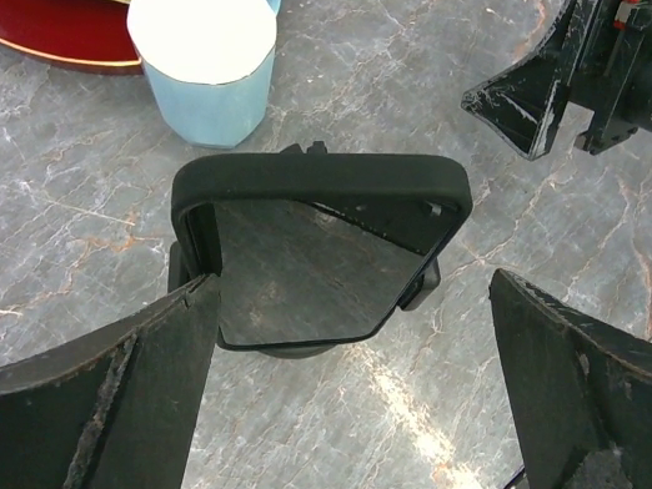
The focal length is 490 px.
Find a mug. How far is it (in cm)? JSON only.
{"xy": [200, 20], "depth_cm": 28.2}
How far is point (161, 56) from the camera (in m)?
0.268
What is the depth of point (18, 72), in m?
0.361
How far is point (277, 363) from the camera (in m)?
0.339
